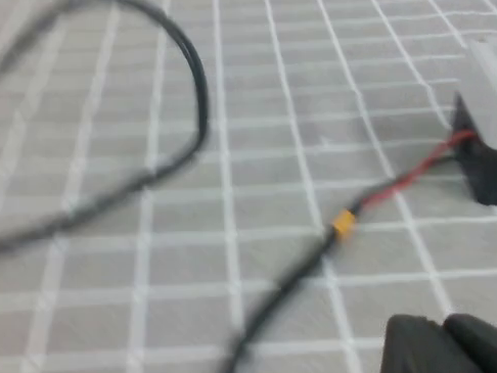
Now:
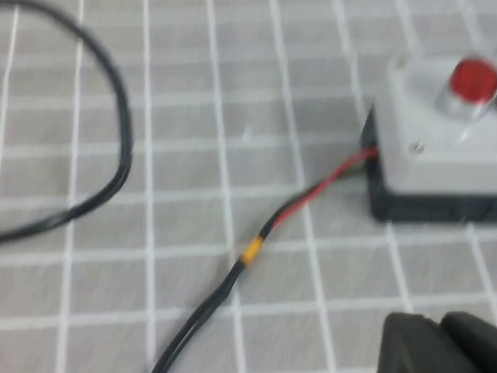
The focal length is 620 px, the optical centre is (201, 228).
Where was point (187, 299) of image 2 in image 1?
[274, 274]
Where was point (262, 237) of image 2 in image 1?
[352, 212]
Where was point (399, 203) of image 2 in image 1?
out of view
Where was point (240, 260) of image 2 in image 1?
[330, 229]
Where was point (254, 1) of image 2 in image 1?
[322, 56]
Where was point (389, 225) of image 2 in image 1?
[496, 208]
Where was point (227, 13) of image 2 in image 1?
[297, 64]
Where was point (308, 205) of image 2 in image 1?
[401, 194]
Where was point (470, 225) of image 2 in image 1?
out of view
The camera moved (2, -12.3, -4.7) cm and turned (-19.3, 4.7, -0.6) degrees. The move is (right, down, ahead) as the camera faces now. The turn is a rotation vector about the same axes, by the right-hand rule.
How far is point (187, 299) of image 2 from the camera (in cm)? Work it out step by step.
Same point in image 1: (274, 274)
Lens distortion: small
With the camera's turn undone = (274, 274) rotated by (19.3, -4.7, 0.6) degrees = (224, 62)
Parallax in y = 62 - 299 = -237 px
Pixels from centre = 62 - 228 = -166 px
Depth = (focal length × move down - pixels from centre × move ahead) / parallax = (620 × (-12.3) - (-166) × (-4.7)) / (-237) = (-7626 - 780.2) / (-237) = -8406.2 / (-237) = 35.5 cm
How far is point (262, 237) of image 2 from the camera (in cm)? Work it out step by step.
Same point in image 1: (352, 212)
Lens distortion: small
With the camera's turn undone = (352, 212) rotated by (19.3, -4.7, 0.6) degrees = (308, -4)
Parallax in y = -4 - 237 = -241 px
Pixels from centre = -4 - 228 = -232 px
Depth = (focal length × move down - pixels from centre × move ahead) / parallax = (620 × (-12.3) - (-232) × (-4.7)) / (-241) = (-7626 - 1090.4) / (-241) = -8716.4 / (-241) = 36.2 cm
